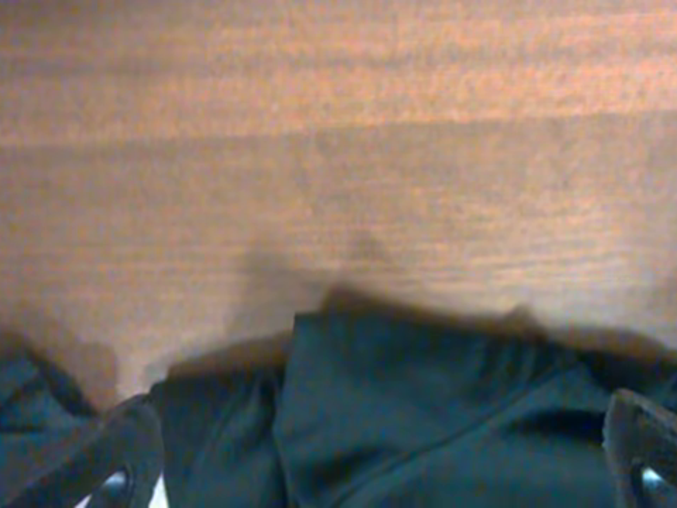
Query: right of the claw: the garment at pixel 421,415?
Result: yes
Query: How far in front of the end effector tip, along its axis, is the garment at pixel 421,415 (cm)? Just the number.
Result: 11.9
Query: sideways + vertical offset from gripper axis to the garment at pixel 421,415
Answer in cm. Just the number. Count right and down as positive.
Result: [2.0, 12.0]
